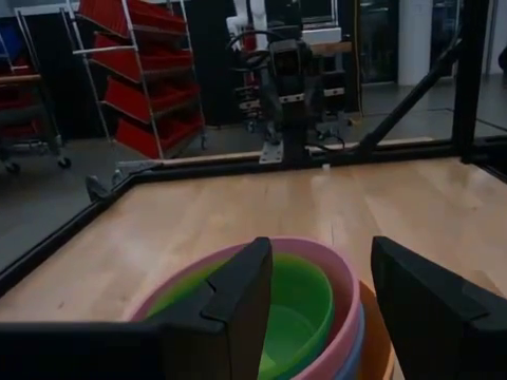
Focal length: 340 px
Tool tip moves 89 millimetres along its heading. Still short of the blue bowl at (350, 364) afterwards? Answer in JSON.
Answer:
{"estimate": false}
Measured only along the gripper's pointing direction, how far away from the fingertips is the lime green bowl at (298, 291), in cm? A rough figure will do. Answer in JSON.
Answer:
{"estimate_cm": 13}
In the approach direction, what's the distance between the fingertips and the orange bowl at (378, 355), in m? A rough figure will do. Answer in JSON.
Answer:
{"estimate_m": 0.07}
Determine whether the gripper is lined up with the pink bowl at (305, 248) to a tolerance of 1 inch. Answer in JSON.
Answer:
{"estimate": false}
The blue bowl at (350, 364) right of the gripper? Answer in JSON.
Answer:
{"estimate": true}
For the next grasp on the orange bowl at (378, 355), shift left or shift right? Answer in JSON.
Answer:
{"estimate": "right"}
